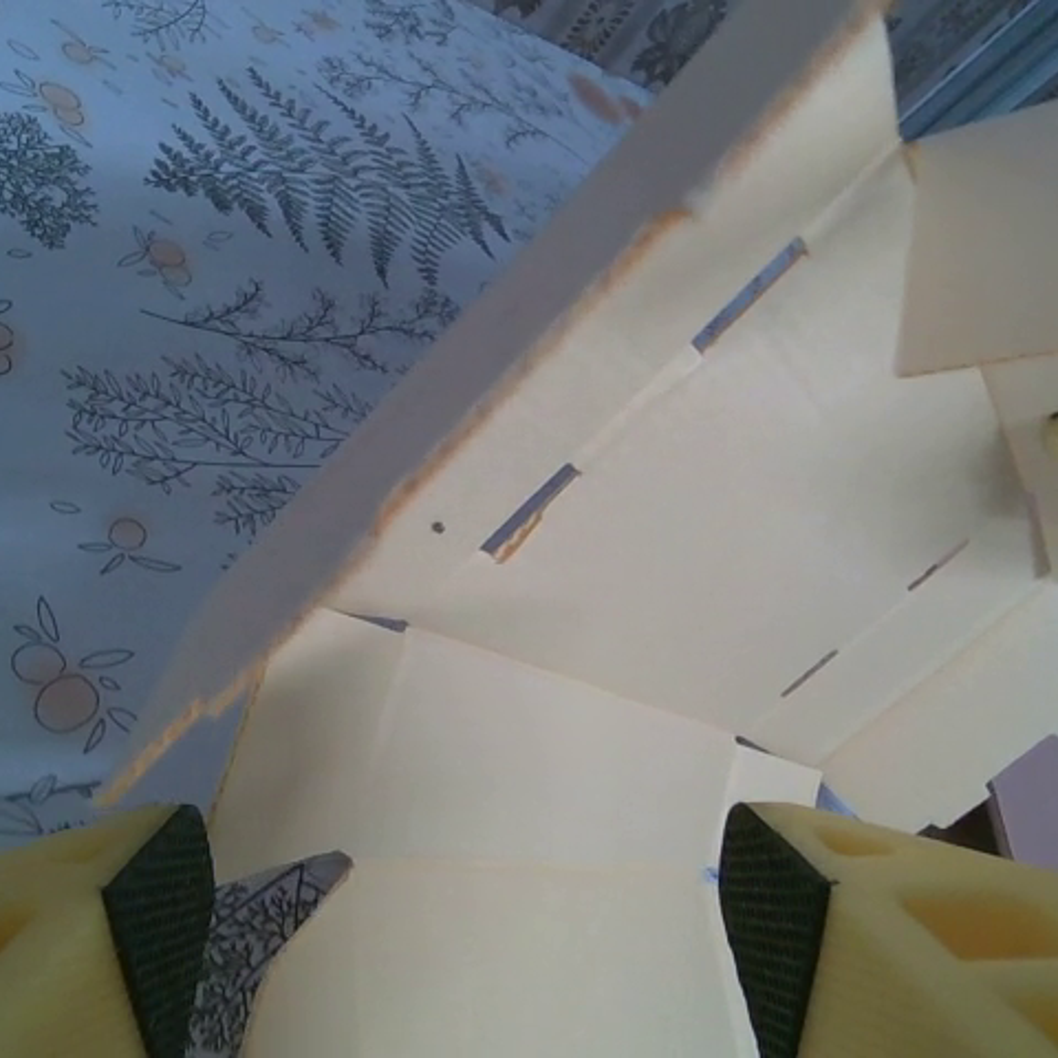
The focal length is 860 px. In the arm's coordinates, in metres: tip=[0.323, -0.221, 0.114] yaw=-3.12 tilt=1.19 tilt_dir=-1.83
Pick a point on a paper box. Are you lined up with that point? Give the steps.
Paper box: at (622, 552)
Spot straight below the gripper: (173, 980)
Offset right in the picture ≈ 0.043 m
Offset up in the picture ≈ 0.062 m
Picture right, in the arm's axes = (cos(yaw), sin(yaw)) = (cos(-3.12), sin(-3.12)) = (-1.000, -0.022)
Picture up, in the arm's axes = (-sin(yaw), cos(yaw)) = (0.022, -1.000)
Move = offset right × picture right + offset up × picture up = 0.043 × (-1.000, -0.022) + 0.062 × (0.022, -1.000) = (-0.042, -0.063) m
Target = tip + move = (0.323, -0.221) + (-0.042, -0.063) = (0.281, -0.284) m
Distance to move = √((-0.042)² + (-0.063)²) = 0.076 m
Lined up (within 0.02 m)? 0.076 ≥ 0.02, so no
